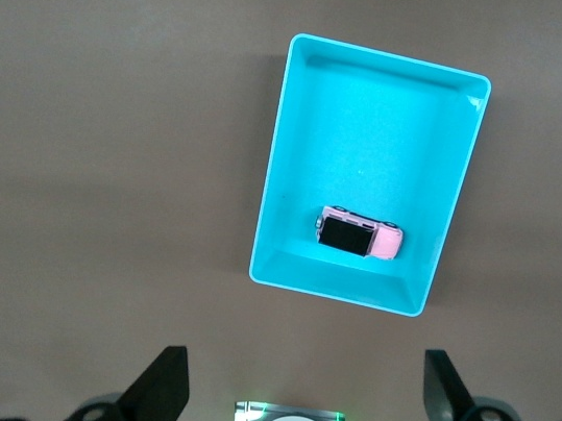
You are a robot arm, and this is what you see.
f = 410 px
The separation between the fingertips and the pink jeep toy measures 0.413 meters.
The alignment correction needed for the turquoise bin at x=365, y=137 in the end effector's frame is 0.057 meters to the right and 0.117 meters up.
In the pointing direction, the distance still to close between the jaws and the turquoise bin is 0.431 meters.
